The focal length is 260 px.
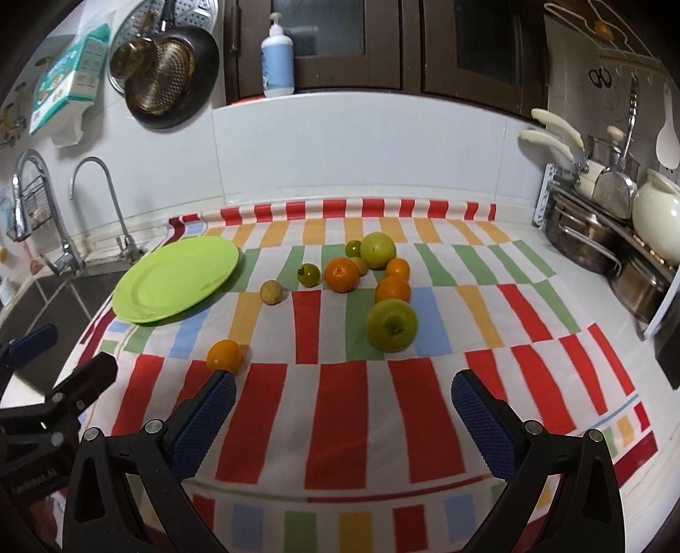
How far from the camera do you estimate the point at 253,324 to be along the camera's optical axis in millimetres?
277

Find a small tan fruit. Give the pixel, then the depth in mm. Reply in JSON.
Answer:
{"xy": [271, 292], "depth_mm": 292}

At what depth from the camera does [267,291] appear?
29.2cm

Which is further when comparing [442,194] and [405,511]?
[442,194]

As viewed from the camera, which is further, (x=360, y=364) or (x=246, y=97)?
(x=246, y=97)

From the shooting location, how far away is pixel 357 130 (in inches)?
16.25

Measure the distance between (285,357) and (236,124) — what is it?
428 mm

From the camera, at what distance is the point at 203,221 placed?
18.97 inches

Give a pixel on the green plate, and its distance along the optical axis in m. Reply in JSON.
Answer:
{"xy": [174, 280], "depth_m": 0.340}

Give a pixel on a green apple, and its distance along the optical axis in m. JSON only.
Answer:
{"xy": [391, 323], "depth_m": 0.227}

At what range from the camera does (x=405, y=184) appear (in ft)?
1.583

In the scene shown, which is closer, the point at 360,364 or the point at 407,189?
the point at 360,364

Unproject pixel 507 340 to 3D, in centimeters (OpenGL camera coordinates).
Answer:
(18.3, -5.3, -24.9)

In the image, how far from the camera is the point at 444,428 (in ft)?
0.591

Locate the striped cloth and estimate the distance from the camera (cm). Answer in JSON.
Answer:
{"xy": [340, 409], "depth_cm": 20.0}

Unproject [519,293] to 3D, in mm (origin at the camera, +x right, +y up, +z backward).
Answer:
(250, -1, -311)

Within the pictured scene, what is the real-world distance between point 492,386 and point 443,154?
436mm

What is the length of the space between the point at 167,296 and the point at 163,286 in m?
0.033

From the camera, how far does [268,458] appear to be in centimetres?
16.4

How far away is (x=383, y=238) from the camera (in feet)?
1.099

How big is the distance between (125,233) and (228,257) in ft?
0.983
